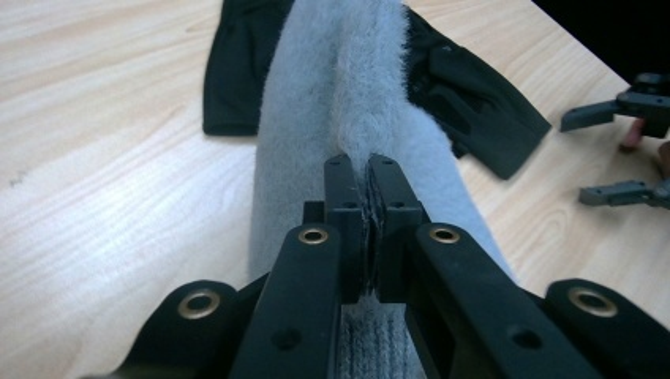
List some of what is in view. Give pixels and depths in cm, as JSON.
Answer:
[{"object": "mitten", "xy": [353, 101], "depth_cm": 13.8}]

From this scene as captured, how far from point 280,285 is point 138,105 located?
0.741 feet

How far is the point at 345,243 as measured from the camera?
0.09 metres

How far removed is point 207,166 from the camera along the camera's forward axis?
22.6 centimetres

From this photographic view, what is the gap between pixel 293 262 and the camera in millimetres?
68

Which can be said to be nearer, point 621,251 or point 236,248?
point 236,248

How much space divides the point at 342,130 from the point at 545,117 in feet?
0.92

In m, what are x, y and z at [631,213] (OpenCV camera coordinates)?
(0.260, 0.021, 0.298)

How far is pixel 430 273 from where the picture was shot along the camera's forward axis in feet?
0.22

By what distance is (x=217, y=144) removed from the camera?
23.5 centimetres

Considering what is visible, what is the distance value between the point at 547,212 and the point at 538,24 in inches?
9.71

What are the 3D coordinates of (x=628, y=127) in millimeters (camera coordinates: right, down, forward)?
(302, -65, 351)

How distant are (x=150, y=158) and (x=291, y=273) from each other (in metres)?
0.19

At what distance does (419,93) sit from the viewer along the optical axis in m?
0.29

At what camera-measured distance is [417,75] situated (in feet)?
0.96

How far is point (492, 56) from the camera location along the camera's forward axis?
349mm

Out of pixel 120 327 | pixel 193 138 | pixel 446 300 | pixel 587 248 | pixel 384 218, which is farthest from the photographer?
pixel 587 248

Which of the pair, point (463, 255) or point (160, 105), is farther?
point (160, 105)
